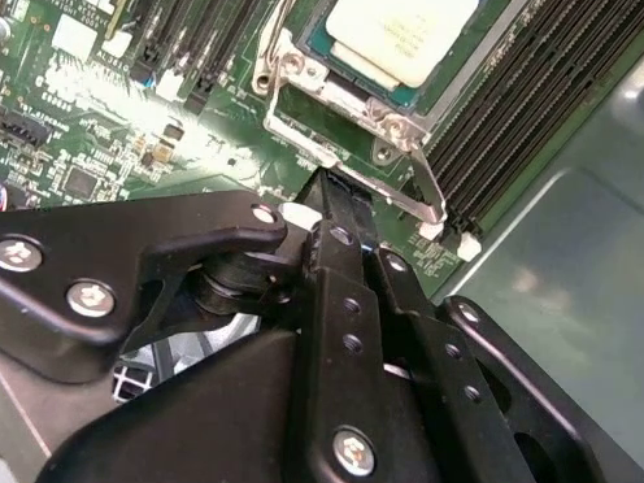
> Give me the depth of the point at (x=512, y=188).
224mm
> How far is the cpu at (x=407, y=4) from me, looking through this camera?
177mm
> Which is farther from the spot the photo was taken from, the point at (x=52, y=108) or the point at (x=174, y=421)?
The point at (x=52, y=108)
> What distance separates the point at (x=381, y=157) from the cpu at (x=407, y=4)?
60mm
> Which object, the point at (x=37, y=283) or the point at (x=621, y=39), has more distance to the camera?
The point at (x=621, y=39)
